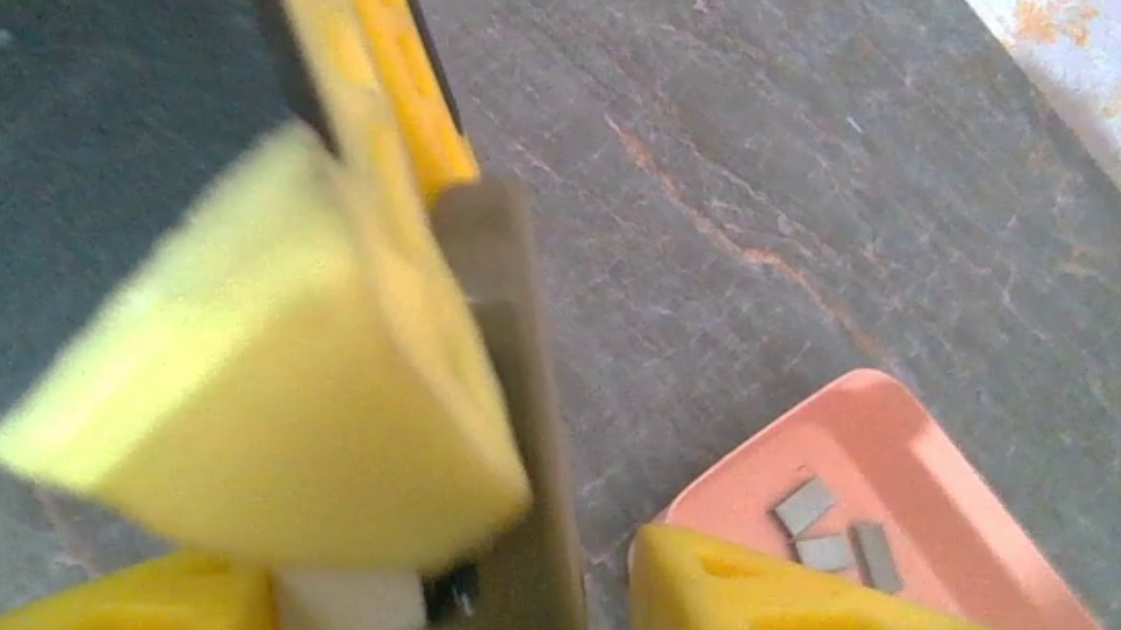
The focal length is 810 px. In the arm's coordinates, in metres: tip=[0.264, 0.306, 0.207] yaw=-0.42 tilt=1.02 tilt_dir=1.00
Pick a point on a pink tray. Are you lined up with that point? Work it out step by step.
Pink tray: pixel (864, 437)
Spot straight below the gripper: (476, 563)
Error right in the picture: about 0.208 m
Error up in the picture: about 0.091 m
Picture right, in the arm's axes = (cos(yaw), sin(yaw)) = (cos(-0.42), sin(-0.42)) = (0.913, -0.408)
Picture up, in the arm's axes = (-sin(yaw), cos(yaw)) = (0.408, 0.913)
Move = error right * picture right + error up * picture up = 0.208 * (0.913, -0.408) + 0.091 * (0.408, 0.913) = (0.227, -0.002) m
Target = tip + move = (0.264, 0.306) + (0.227, -0.002) = (0.491, 0.304) m
Distance to move = sqrt(0.227^2 + (-0.002)^2) = 0.227 m
Lined up (within 0.02 m)? 0.227 >= 0.02, so no
